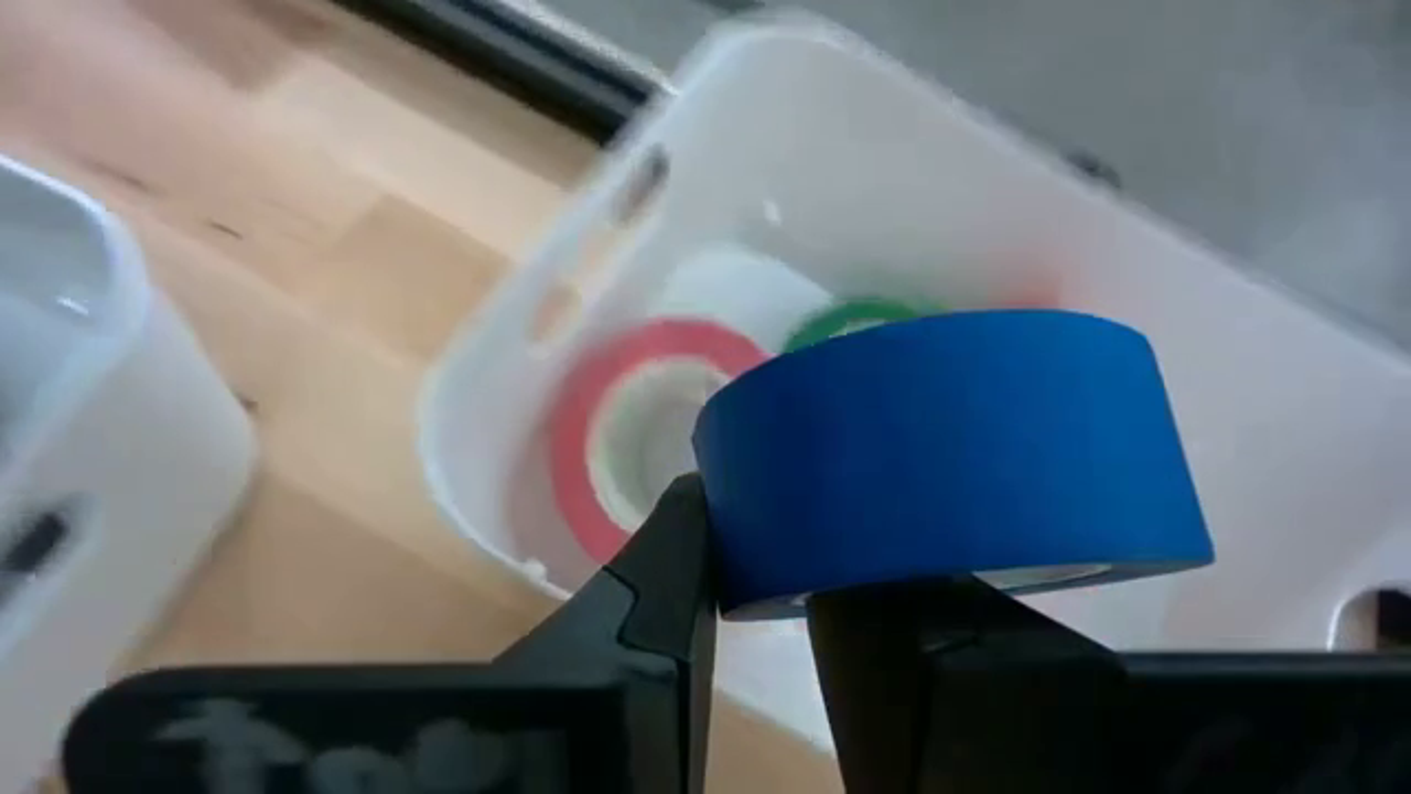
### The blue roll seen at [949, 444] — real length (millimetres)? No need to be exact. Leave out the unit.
53

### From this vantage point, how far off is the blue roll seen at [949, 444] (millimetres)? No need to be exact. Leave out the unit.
70

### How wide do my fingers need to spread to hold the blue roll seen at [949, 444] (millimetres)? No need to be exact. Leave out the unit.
26

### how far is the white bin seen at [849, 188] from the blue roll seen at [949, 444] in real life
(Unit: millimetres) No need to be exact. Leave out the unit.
140

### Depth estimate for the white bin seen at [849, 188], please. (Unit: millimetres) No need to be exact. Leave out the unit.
195

